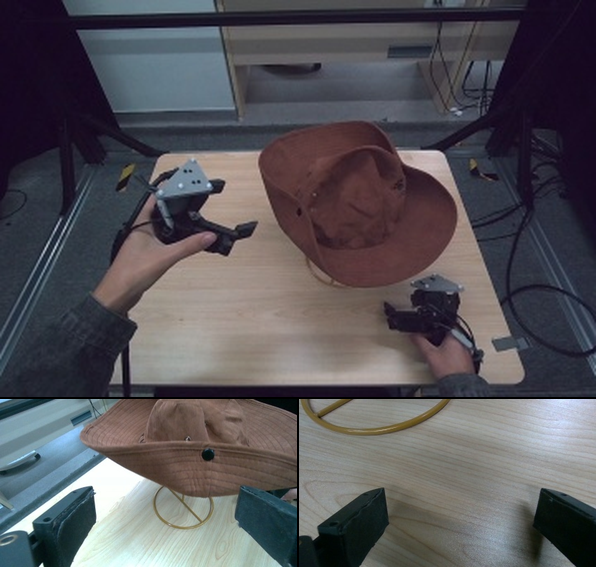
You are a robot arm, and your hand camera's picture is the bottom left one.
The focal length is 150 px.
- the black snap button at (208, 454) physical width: 1.2 centimeters
